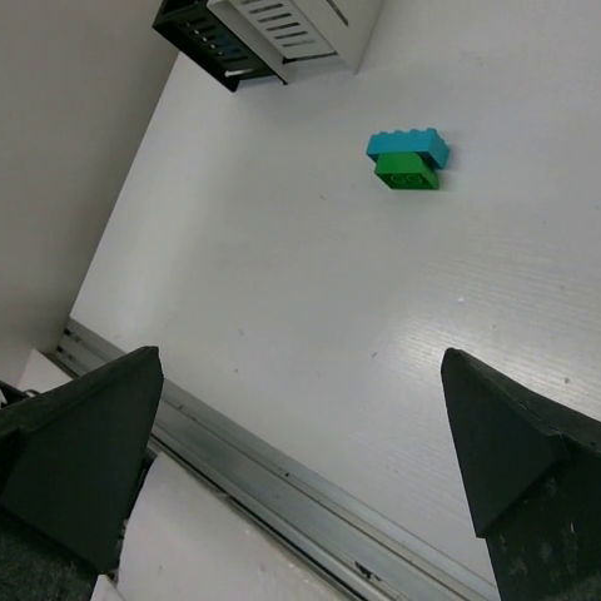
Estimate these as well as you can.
> To push the black container near 187,24 off the farther of the photo's left and right edges, which side of it do I poke, left or right?
left
> If one sentence says the green lego near 401,169 is not left of centre and another says the green lego near 401,169 is not right of centre, which sentence is wrong, the first or the second?
the second
